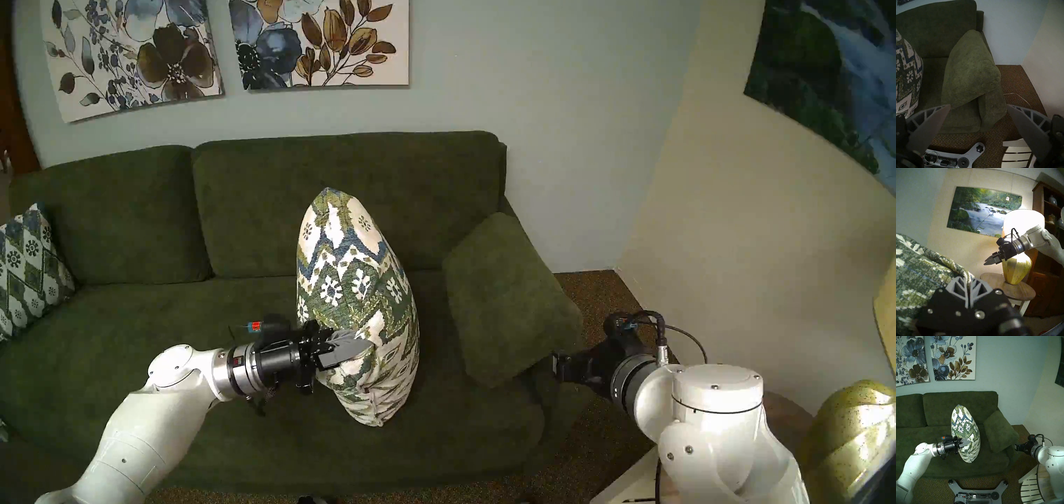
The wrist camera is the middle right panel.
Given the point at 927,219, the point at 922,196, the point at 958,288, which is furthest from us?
the point at 927,219

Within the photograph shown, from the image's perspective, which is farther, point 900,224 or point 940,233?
point 940,233

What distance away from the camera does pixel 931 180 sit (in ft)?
3.378

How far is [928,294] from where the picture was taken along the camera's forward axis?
7.7 centimetres

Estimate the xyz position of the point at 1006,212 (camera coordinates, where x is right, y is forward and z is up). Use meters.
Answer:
(0.466, 1.378, 0.670)

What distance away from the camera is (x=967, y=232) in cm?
141.4

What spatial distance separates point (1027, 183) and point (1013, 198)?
0.467 meters

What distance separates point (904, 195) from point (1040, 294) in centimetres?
227.1

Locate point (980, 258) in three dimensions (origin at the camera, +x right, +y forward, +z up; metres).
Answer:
(0.013, 1.435, -0.117)

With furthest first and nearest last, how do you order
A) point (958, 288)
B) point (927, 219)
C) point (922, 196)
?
1. point (927, 219)
2. point (922, 196)
3. point (958, 288)

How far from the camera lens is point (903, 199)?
0.716 m

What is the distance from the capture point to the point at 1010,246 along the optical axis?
407 mm

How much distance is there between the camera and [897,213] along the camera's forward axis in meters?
0.701

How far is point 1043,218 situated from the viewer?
695 millimetres

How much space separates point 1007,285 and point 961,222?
1194 mm

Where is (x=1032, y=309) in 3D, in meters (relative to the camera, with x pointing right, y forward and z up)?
(0.850, 1.157, -0.897)

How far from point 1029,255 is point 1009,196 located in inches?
41.58

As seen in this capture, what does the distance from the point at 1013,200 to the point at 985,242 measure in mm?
888

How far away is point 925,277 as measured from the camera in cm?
8.6

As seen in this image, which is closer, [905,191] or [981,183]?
[905,191]

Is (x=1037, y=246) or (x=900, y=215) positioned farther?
(x=900, y=215)

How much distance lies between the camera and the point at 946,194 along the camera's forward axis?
1.363 metres

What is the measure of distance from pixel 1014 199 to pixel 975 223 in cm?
79.5
